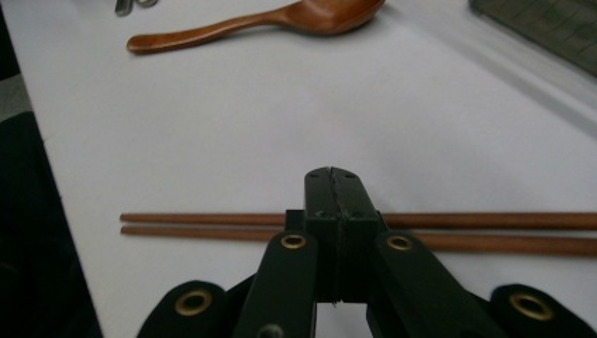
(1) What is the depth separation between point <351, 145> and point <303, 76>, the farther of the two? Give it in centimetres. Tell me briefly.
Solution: 2.9 centimeters, approximately.
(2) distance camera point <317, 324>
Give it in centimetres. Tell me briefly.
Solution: 12.0 centimeters.
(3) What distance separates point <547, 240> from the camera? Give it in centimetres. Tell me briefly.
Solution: 12.1 centimeters, roughly.
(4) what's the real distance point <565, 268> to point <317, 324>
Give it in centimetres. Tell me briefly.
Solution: About 9.8 centimeters.
